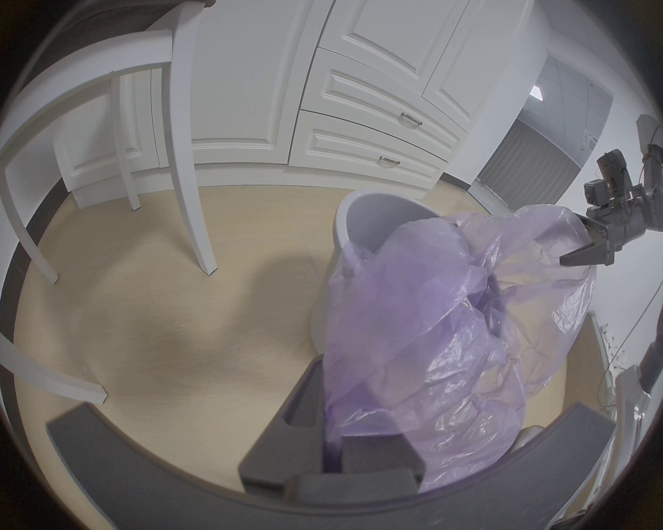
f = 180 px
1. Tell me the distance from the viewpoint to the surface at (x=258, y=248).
Maybe 40.4 cm.
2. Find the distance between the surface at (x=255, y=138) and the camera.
It's roughly 42.4 cm from the lens.
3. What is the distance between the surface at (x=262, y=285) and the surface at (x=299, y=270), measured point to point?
Approximately 9.0 cm.
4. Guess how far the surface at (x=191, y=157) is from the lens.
It's 16.4 cm away.
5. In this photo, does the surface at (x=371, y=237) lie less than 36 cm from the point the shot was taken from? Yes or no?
Yes
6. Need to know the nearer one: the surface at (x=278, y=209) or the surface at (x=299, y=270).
That's the surface at (x=299, y=270).
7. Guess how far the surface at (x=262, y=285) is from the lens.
The camera is 35.1 cm from the surface at (x=262, y=285).
